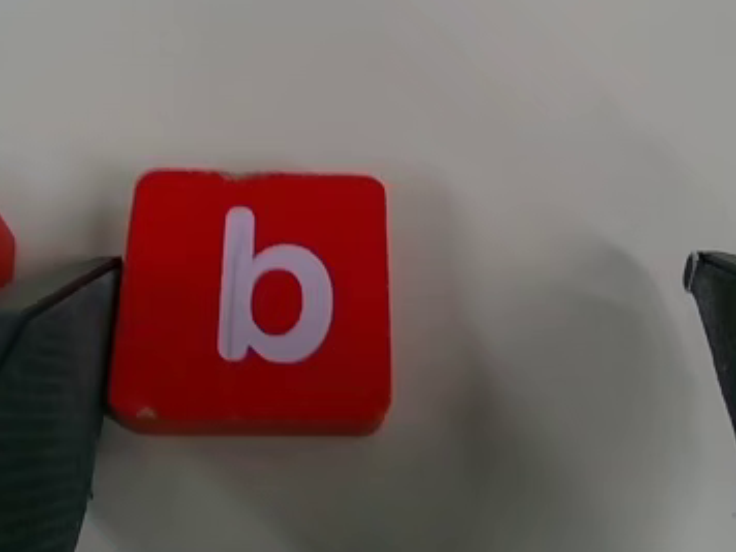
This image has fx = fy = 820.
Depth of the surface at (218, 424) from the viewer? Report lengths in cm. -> 10 cm
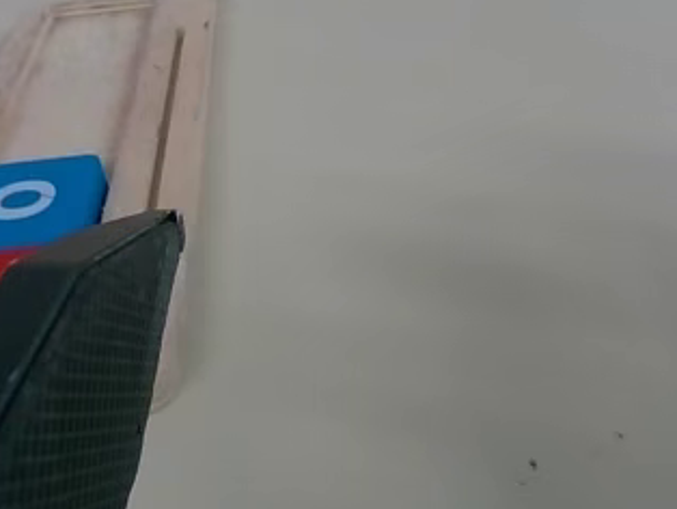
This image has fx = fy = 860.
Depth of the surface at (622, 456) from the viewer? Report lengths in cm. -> 13 cm
